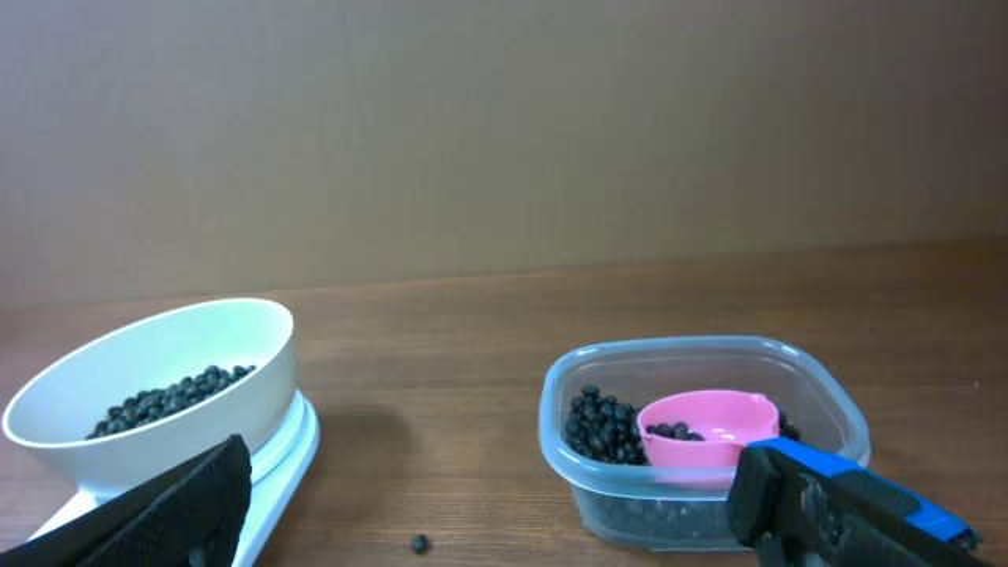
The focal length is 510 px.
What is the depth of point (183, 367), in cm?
40.7
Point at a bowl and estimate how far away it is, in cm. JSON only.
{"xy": [226, 333], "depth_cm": 41.0}
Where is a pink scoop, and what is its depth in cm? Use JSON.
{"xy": [733, 416], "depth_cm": 30.3}
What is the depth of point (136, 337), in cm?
38.7
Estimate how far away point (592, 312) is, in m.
0.523
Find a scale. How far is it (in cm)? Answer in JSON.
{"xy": [281, 459], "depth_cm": 34.0}
